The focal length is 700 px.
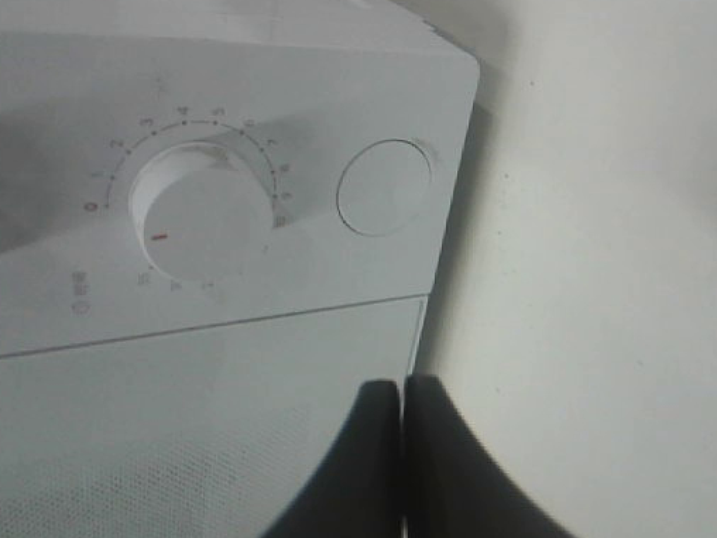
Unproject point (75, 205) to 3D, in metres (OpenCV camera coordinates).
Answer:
(-0.076, -0.017, 0.194)

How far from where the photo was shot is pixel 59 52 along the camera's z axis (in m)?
0.174

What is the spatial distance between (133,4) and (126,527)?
180 millimetres

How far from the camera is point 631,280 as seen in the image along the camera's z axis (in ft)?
0.641

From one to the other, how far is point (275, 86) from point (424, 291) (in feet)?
0.336

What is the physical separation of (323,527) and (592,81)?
171mm

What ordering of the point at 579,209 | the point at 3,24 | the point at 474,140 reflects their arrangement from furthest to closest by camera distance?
the point at 474,140 > the point at 579,209 > the point at 3,24

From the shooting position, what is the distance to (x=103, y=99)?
0.183 metres

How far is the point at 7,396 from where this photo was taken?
0.215 m

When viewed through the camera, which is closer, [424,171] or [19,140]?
[19,140]

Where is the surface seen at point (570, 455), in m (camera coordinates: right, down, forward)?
(0.066, 0.058, 0.220)

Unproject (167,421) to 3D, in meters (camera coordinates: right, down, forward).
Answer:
(-0.065, 0.052, 0.247)

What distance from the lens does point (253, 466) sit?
278mm

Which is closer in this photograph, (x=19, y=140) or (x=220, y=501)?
(x=19, y=140)

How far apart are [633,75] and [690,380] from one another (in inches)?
3.29

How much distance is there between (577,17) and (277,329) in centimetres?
14.1

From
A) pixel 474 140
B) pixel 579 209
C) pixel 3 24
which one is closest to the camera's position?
pixel 3 24

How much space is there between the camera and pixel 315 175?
0.727 feet

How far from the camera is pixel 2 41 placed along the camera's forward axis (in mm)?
168

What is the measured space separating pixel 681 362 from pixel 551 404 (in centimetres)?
5.5

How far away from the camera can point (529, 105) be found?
0.764ft

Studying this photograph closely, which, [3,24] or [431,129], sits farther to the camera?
[431,129]

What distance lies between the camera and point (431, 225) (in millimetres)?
252
